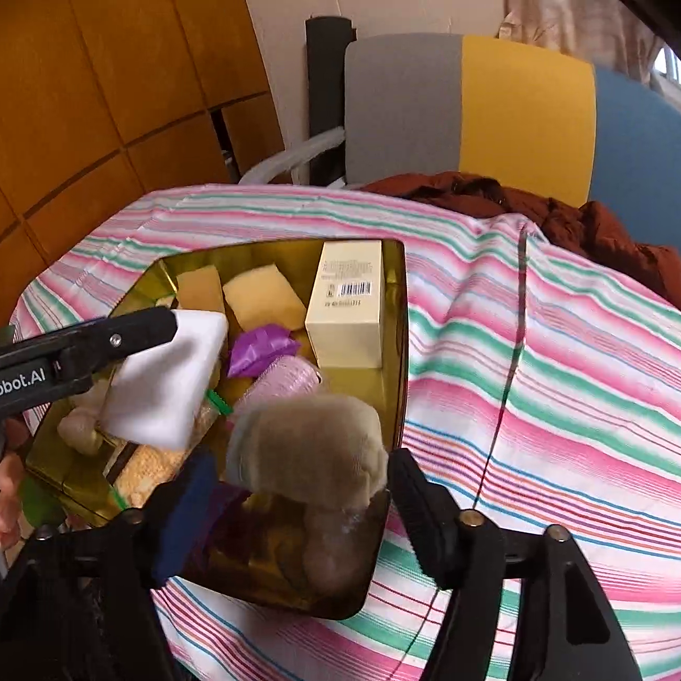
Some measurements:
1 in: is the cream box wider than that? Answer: yes
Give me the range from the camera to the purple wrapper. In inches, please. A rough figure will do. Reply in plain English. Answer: Its depth is about 9 in.
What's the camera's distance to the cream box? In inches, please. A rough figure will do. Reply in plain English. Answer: About 8 in.
